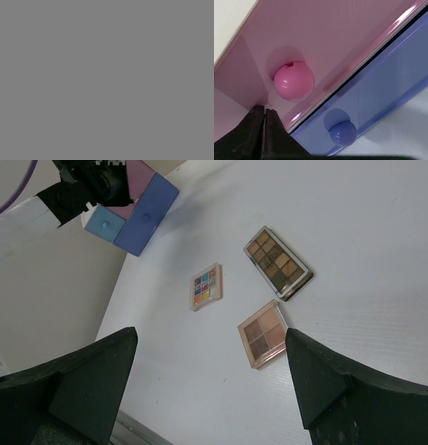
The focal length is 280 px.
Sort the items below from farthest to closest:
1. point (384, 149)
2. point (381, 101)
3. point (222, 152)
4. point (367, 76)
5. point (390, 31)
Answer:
1. point (384, 149)
2. point (381, 101)
3. point (367, 76)
4. point (390, 31)
5. point (222, 152)

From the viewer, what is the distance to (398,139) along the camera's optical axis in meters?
0.218

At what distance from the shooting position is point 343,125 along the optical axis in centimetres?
19.9

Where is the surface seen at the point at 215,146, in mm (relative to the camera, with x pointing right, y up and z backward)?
(-34, -22, -86)

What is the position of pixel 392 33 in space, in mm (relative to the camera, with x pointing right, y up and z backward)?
(33, 22, -136)

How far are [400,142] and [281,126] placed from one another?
0.435 feet

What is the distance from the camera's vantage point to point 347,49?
13.2 centimetres

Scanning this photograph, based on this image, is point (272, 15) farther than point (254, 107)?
No

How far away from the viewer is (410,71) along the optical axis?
0.184 metres

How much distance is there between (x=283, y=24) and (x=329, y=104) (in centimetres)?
8.4

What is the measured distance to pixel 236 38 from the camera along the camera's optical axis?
0.094 meters

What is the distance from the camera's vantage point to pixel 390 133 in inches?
8.74

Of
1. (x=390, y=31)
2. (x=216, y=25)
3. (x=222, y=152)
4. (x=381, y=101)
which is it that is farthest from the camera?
(x=381, y=101)

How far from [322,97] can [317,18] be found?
5.5cm

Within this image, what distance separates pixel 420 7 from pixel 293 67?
62mm

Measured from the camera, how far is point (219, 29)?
0.099 metres

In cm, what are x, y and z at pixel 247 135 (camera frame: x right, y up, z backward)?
(-2.6, -2.0, -9.7)

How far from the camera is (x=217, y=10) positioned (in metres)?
0.103

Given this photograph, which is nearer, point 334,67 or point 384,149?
point 334,67

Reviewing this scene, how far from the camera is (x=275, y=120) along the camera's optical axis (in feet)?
0.388

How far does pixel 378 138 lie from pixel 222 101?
0.475 ft

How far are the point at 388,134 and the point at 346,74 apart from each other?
96 millimetres

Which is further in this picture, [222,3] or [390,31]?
[390,31]
